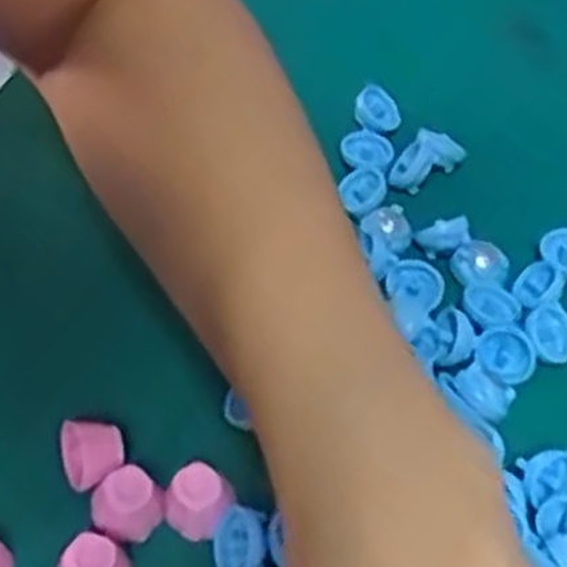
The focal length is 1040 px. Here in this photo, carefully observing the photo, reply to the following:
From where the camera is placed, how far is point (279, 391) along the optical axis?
0.754 ft

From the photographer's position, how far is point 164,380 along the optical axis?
1.080ft

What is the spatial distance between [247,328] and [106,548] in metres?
0.085

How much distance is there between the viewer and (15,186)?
14.07 inches

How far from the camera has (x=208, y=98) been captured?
0.277 m

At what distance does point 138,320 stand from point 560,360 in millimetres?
139

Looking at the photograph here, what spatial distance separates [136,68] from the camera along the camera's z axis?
294 millimetres

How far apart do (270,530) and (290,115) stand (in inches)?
4.51

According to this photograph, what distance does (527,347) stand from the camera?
0.332m

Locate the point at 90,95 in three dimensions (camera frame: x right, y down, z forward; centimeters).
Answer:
(-5.8, -5.7, 30.9)

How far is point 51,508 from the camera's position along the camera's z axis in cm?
30.4

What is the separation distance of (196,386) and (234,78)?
0.327 ft

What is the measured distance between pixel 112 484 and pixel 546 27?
0.905ft

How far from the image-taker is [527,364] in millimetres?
334

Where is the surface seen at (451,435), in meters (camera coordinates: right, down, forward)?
(0.037, 0.033, 0.229)

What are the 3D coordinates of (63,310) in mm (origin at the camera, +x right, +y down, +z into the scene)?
(-72, 8, 342)

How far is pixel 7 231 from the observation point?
352 mm
